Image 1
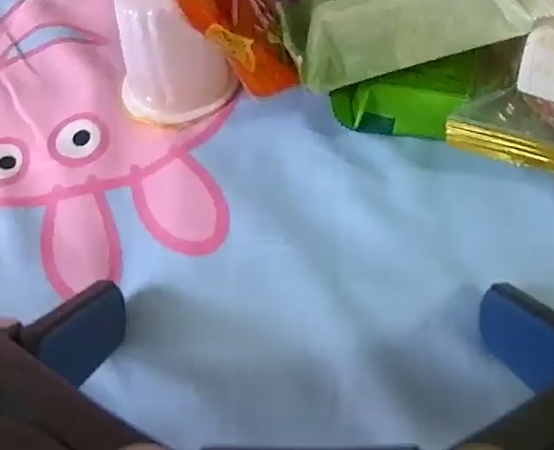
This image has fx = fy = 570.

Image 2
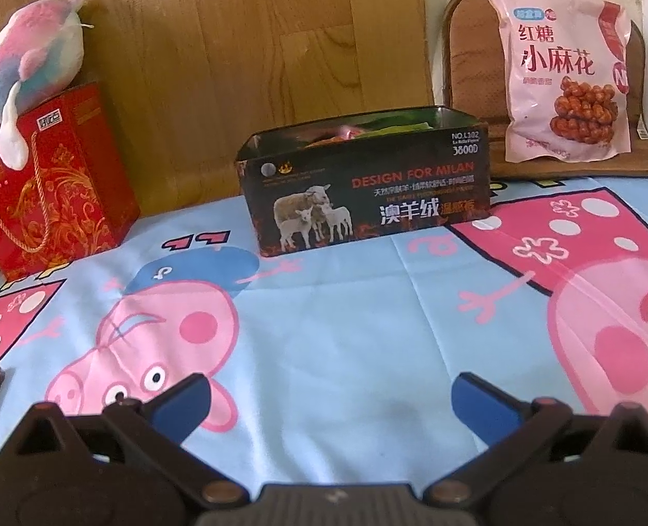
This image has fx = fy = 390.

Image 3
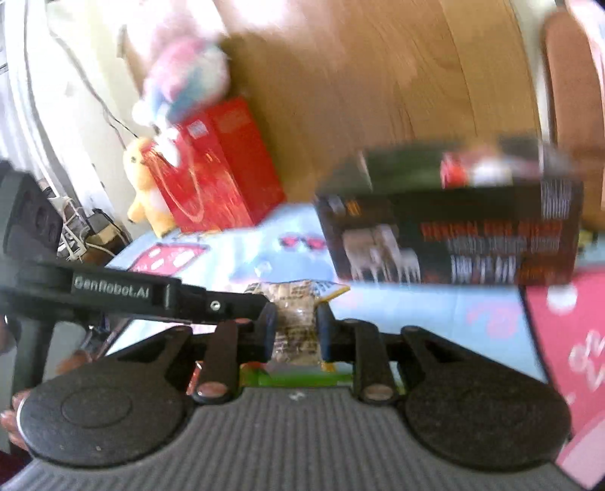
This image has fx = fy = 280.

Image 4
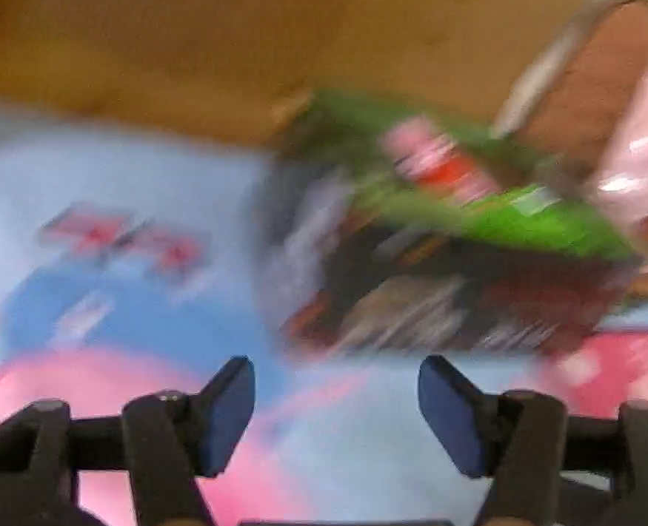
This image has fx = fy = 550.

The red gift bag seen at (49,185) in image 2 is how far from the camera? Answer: ~36.1 cm
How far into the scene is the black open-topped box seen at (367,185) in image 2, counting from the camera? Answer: ~29.6 cm
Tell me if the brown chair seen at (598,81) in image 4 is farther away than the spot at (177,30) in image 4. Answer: Yep
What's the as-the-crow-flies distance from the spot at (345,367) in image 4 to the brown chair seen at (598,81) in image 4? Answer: ~36.3 cm
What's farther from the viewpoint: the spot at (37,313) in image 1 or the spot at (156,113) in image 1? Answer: The spot at (156,113) in image 1
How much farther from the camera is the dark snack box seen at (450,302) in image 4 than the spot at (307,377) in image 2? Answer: 4.8 cm
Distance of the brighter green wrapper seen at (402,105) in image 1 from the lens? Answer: ~17.4 cm
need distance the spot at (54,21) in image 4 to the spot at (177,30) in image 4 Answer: ~8.6 cm
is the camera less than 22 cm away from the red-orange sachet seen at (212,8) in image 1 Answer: Yep
